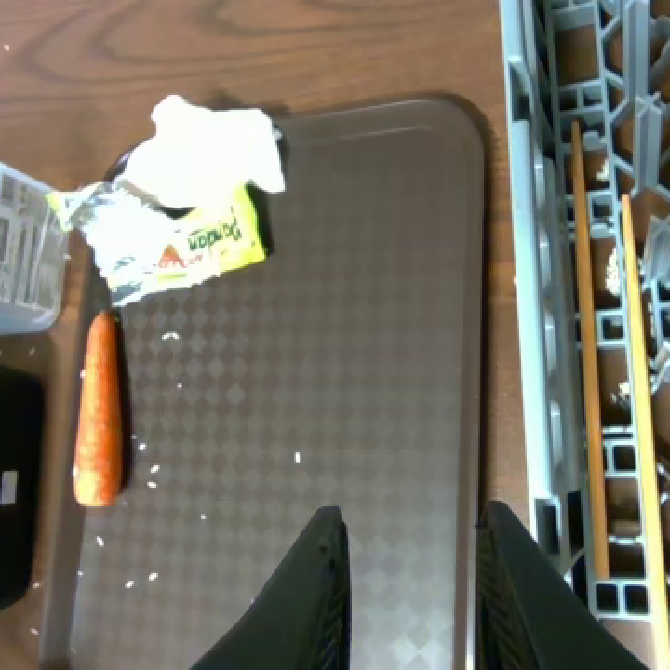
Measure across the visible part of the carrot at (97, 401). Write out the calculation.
Physical size: about 13.2 cm
Edge pixels: (97, 315), (97, 505)
Size in pixels = 505 - 315 = 190 px
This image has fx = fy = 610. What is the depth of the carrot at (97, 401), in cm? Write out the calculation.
Depth = focal length * physical size / size in pixels = 610 * 13.2 / 190 = 42.4 cm
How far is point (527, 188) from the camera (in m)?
0.256
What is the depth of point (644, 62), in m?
0.299
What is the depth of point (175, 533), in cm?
39.5
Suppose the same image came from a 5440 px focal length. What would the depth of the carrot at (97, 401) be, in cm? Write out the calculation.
Depth = focal length * physical size / size in pixels = 5440 * 13.2 / 190 = 377.9 cm
